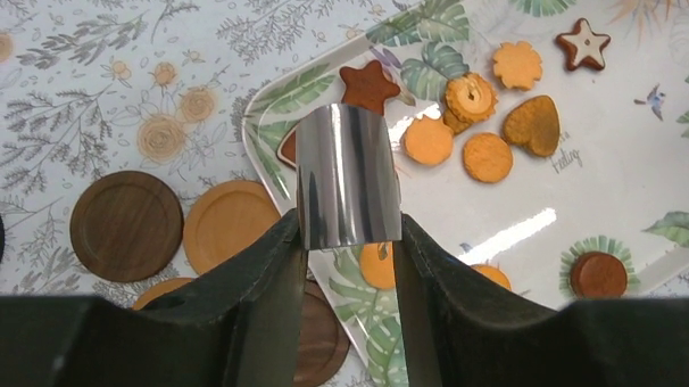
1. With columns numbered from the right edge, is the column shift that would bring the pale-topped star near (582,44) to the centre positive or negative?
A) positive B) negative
A)
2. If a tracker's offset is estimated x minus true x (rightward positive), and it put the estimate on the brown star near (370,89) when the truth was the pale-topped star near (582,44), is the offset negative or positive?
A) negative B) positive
A)
